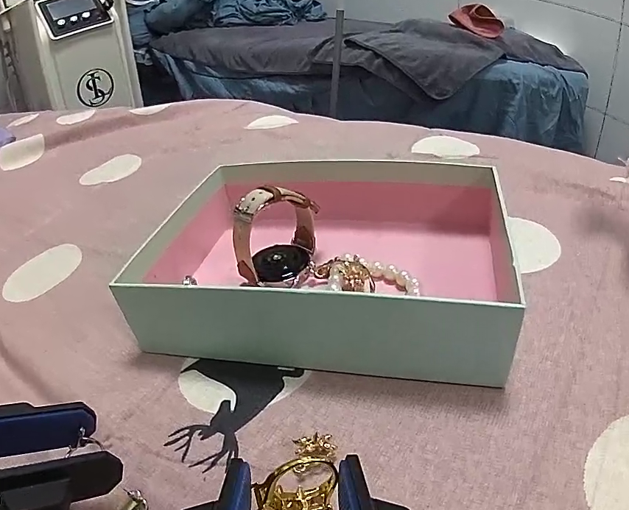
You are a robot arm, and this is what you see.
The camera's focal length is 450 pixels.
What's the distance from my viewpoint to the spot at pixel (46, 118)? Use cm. 71.4
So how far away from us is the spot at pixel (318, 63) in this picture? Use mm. 984
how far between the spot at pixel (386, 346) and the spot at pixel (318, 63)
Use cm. 92.9
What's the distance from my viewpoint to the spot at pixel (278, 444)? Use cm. 17.8
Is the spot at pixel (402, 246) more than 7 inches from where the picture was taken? yes
